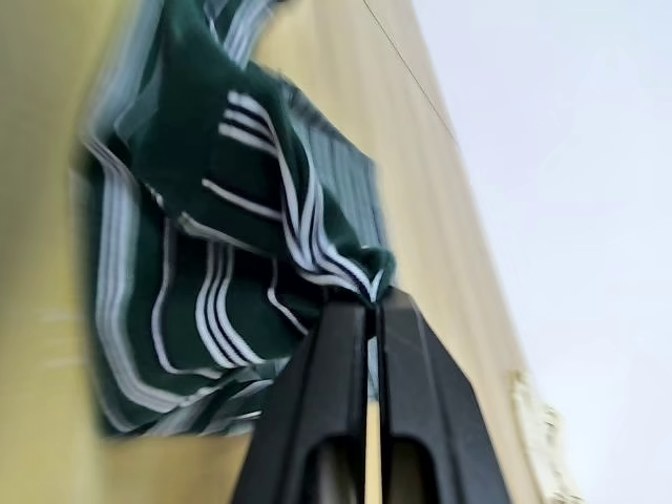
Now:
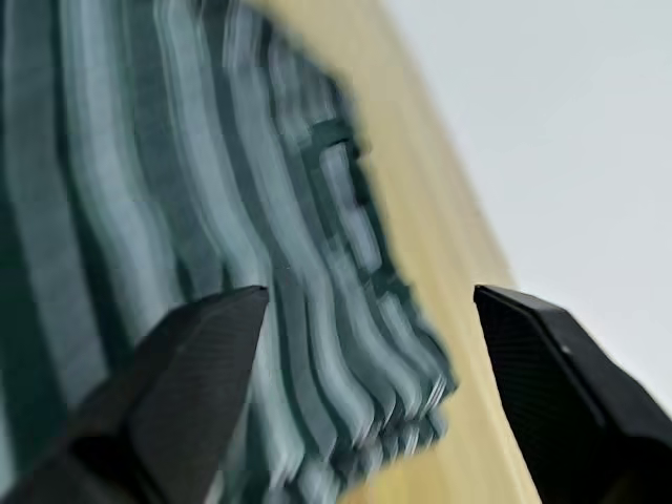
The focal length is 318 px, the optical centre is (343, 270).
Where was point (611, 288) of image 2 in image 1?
[577, 321]
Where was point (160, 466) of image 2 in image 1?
on the gripper
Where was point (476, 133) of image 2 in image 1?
[474, 192]
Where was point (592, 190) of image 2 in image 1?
[563, 243]
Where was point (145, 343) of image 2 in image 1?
on the gripper
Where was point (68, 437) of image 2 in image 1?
on the gripper
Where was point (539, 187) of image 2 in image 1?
[522, 237]
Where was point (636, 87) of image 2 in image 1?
[599, 166]
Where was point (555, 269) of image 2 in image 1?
[534, 303]
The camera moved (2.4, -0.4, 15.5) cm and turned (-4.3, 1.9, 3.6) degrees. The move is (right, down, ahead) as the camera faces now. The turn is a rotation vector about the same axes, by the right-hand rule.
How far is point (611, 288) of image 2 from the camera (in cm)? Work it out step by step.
Same point in image 1: (577, 321)
Lens distortion: small
Corrected for the turn = (577, 321) rotated by (4.3, -1.9, -3.6) degrees = (561, 282)
Shift in x = 561 - 611 = -50 px
Pixels from centre = 561 - 343 = 218 px
Depth = (focal length * move right - pixels from centre * move ahead) / shift = (318 * 2.4 - 218 * 15.5) / (-50) = (763.2 - 3379) / (-50) = -2615.8 / (-50) = 52.3 cm
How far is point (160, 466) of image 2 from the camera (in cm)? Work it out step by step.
Same point in image 1: it moves with the camera, so can't triangulate
Estimated depth ≈ 5.4 cm
